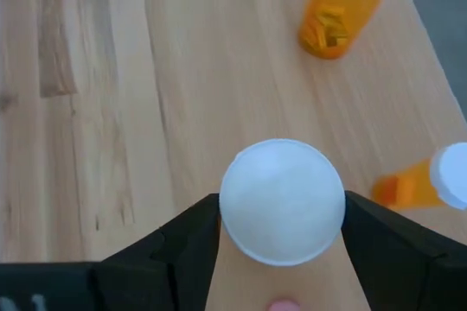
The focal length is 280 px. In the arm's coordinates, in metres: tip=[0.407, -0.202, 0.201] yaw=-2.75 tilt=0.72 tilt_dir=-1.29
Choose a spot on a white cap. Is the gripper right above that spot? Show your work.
White cap: at (282, 200)
Spot straight below the gripper: (281, 204)
Gap right in the image ≈ -0.001 m
Gap up in the image ≈ -0.001 m
Image right, in the arm's axes = (cos(yaw), sin(yaw)) = (cos(-2.75), sin(-2.75)) = (-0.924, -0.382)
Image up, in the arm's axes = (-sin(yaw), cos(yaw)) = (0.382, -0.924)
Move = gap right · image right + gap up · image up = -0.001 · (-0.924, -0.382) + (-0.001) · (0.382, -0.924) = (0.001, 0.001) m
Goal = tip + move = (0.407, -0.202) + (0.001, 0.001) = (0.408, -0.201) m
Length of the move = √(0.001² + 0.001²) = 0.001 m
Lined up (within 0.02 m)? 0.001 < 0.02, so yes
